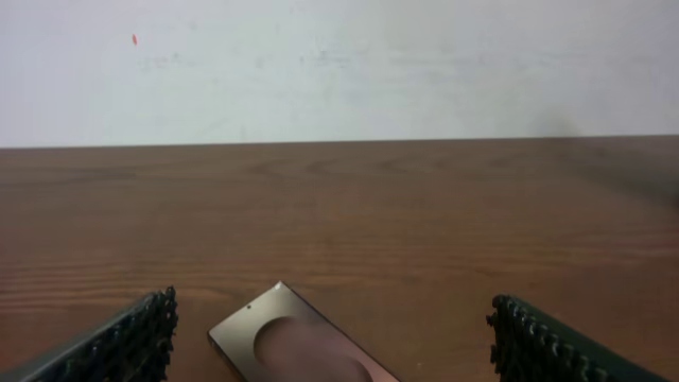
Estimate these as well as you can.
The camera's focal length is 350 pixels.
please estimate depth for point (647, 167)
I'd estimate 24.0 inches.
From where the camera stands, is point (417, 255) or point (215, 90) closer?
That would be point (417, 255).
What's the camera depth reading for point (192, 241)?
14.6 inches from the camera.
